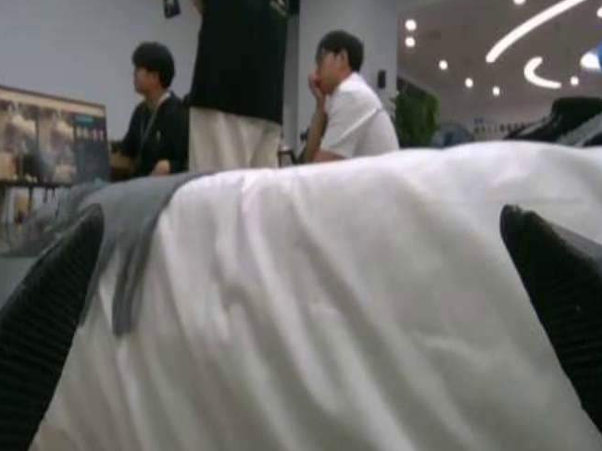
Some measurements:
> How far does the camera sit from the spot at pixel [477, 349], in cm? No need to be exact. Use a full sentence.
Relative to the camera, the spot at pixel [477, 349] sits at a depth of 28 cm.
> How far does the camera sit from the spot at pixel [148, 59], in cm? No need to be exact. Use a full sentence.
Relative to the camera, the spot at pixel [148, 59] sits at a depth of 218 cm.
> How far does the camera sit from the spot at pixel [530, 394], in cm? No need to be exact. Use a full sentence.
Relative to the camera, the spot at pixel [530, 394] sits at a depth of 26 cm.
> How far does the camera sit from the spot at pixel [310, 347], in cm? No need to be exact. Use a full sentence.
Relative to the camera, the spot at pixel [310, 347] sits at a depth of 34 cm.
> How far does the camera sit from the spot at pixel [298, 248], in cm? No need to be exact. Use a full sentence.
Relative to the camera, the spot at pixel [298, 248] sits at a depth of 37 cm.
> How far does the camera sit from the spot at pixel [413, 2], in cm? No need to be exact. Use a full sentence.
Relative to the camera, the spot at pixel [413, 2] sits at a depth of 592 cm.
